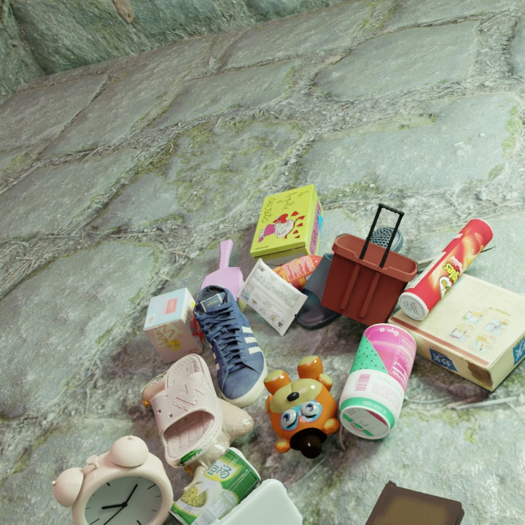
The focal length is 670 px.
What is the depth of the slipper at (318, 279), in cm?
123.8
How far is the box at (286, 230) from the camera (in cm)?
141.1
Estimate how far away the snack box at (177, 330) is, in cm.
125.4
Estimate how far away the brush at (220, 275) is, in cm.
137.3
